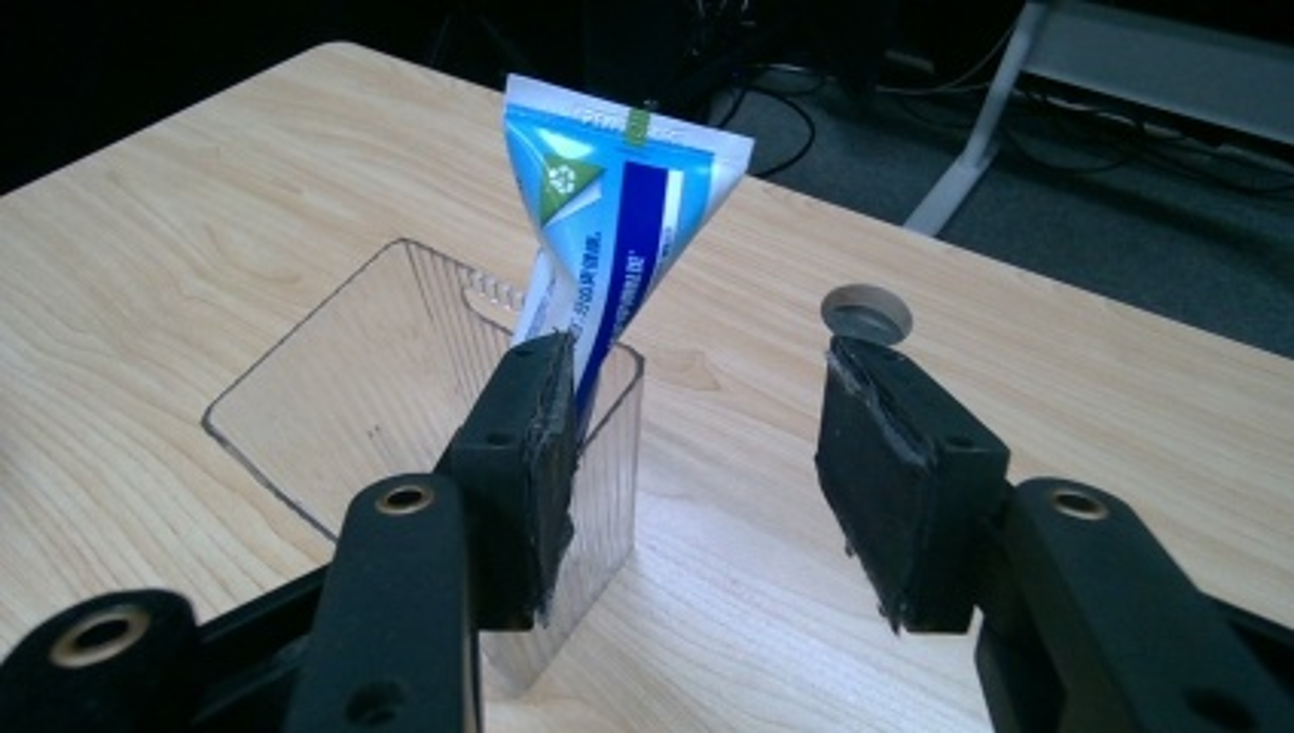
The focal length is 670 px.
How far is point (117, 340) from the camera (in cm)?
36.8
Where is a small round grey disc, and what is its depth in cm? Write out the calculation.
Location: (868, 316)
Edges: (821, 303), (911, 322)
Size in the image = √((911 - 821)² + (322 - 303)²) = 92 px
Physical size ≈ 4.9 cm
Distance from the camera = focal length × physical size / size in the image = 670 × 4.9 / 92 = 35.7 cm
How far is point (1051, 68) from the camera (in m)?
1.300
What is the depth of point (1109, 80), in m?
1.265
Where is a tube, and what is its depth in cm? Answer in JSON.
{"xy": [618, 215], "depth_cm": 15.0}
